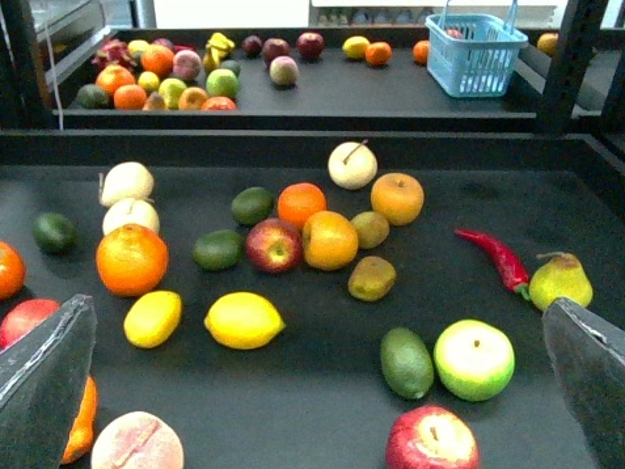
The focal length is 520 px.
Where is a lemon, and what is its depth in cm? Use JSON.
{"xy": [244, 320], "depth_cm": 62.5}
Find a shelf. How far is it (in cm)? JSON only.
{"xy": [299, 442], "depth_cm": 53.5}
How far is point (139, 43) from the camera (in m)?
1.565
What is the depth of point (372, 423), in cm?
54.9
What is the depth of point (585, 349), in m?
0.088
